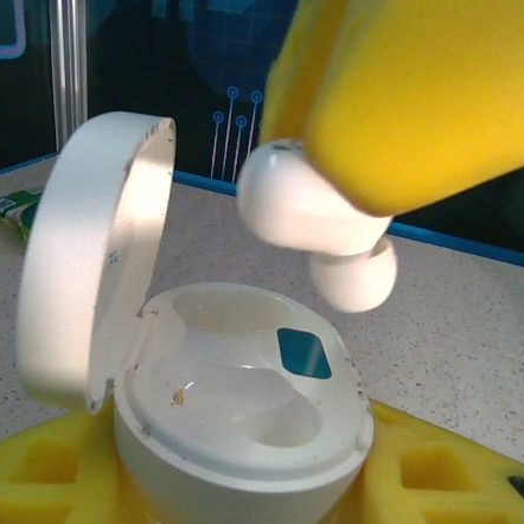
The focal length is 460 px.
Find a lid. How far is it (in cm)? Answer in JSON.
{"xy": [102, 208], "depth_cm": 5.0}
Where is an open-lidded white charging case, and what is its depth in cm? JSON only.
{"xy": [244, 421], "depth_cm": 6.0}
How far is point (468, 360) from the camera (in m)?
0.38
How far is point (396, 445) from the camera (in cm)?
6.6
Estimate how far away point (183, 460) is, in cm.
5.5
